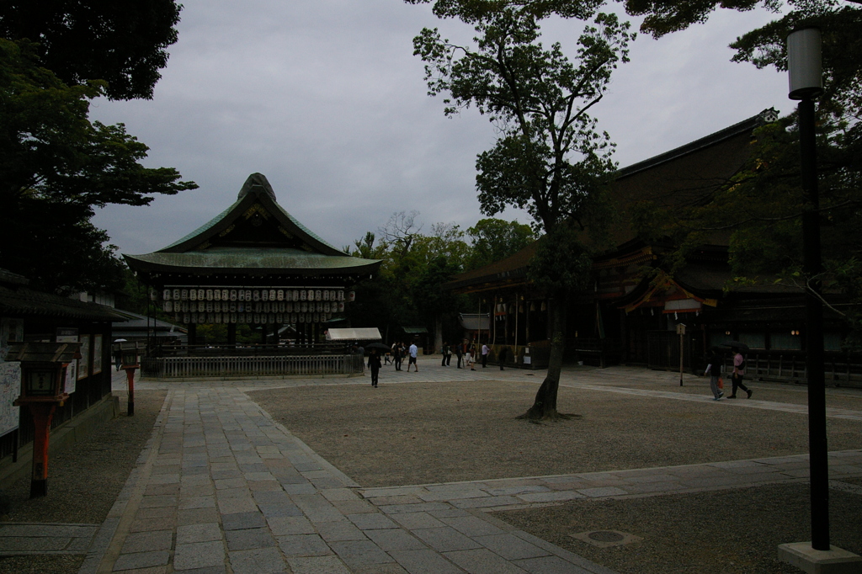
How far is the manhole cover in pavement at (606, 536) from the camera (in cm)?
500.0
